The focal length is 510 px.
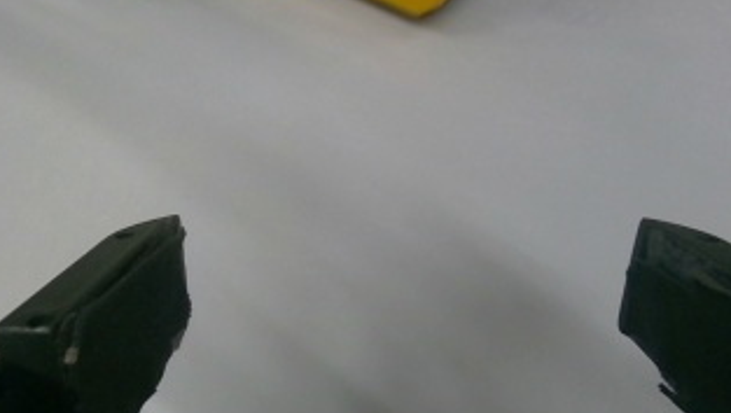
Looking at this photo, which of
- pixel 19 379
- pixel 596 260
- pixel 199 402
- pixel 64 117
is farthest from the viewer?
pixel 64 117

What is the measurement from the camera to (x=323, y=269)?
0.178 metres

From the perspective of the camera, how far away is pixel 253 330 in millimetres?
167

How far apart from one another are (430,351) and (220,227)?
8.7 cm

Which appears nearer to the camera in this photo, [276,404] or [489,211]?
[276,404]

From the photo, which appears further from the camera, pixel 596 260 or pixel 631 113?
pixel 631 113

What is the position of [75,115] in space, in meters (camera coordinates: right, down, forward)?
(-0.123, -0.039, 0.211)

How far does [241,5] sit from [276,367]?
7.03 inches

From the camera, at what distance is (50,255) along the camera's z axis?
0.178m

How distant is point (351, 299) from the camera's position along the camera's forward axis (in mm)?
173

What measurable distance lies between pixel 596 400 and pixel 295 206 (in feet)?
0.394

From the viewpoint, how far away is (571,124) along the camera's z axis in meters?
0.216

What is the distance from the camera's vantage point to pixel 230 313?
169mm

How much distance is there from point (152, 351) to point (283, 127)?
145 mm

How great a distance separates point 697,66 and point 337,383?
215mm

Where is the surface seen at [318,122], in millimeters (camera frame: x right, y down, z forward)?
(-20, -35, 213)

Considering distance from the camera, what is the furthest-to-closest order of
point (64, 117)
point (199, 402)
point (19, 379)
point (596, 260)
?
point (64, 117), point (596, 260), point (199, 402), point (19, 379)

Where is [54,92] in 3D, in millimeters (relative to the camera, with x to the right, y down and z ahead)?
(-136, -50, 218)

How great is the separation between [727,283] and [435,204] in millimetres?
126

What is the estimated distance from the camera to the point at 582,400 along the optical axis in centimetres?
15.8

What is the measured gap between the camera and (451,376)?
0.161m

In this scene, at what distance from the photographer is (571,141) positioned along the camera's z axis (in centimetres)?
21.1

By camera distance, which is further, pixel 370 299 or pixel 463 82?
pixel 463 82
